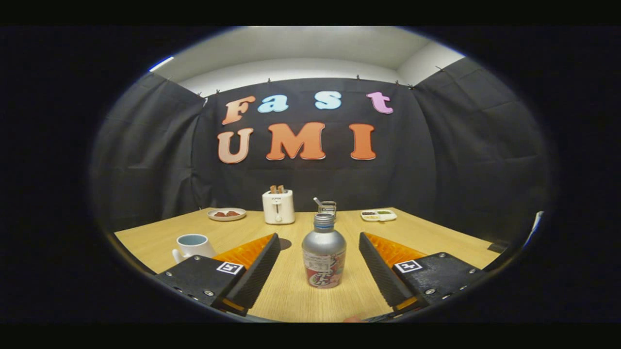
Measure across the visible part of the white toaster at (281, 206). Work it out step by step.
Actual span ≈ 13.0 cm
Endpoints: (263, 208), (293, 206)
Span in the image = √((293 − 263)² + (208 − 206)²) = 30 px
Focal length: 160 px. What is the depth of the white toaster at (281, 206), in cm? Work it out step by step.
Depth = focal length × actual span ÷ span in the image = 160 × 13.0 ÷ 30 = 69.3 cm
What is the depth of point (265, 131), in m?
0.913
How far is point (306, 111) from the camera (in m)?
0.900
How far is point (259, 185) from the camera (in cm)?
92.3
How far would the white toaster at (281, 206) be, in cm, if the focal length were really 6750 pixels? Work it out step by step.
Depth = focal length × actual span ÷ span in the image = 6750 × 13.0 ÷ 30 = 2925.0 cm
